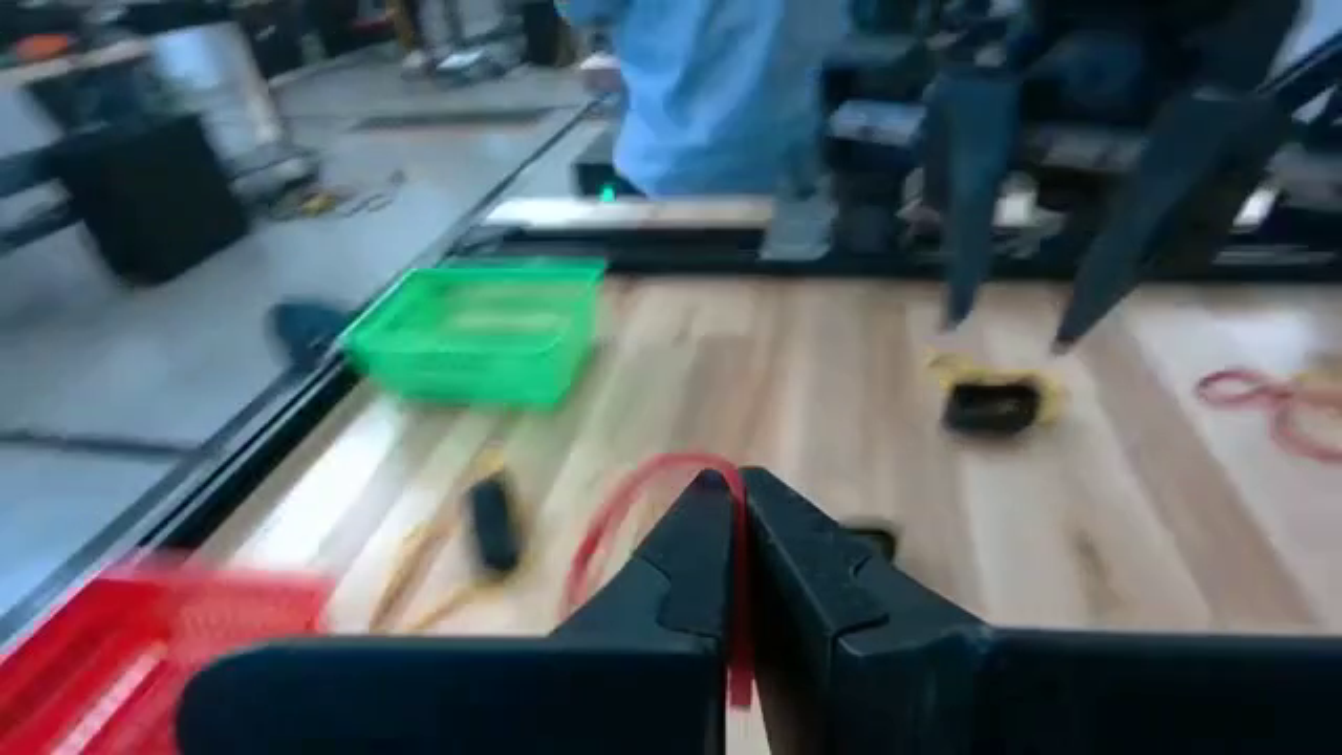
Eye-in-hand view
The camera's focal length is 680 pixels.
Which side of the image would the red basket at pixel column 95, row 674 move toward on its way to the green basket at pixel column 483, row 303, the left or the right?
right
Is the green basket at pixel column 483, row 303 less wide than 220mm?
yes
Tell me: is the green basket at pixel column 483, row 303 closer to or farther from the camera than the red basket at pixel column 95, row 674?
farther
On screen, must the red basket at pixel column 95, row 674 move down or up to reach the green basket at pixel column 483, row 303?
up
